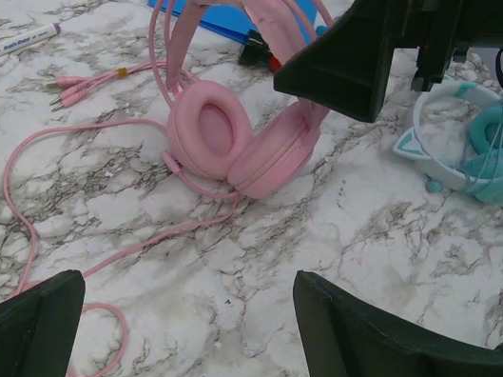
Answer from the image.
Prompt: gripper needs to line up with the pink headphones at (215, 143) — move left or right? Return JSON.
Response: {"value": "right"}

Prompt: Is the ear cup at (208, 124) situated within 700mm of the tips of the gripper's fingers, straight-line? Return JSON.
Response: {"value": true}

